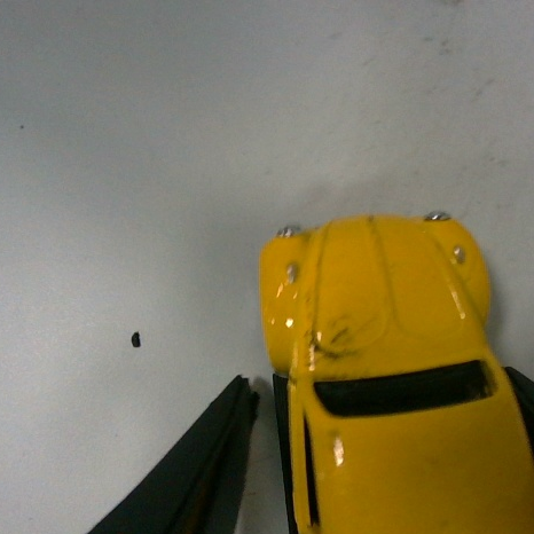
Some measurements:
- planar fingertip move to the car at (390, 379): Right by 5 mm, up by 15 mm.
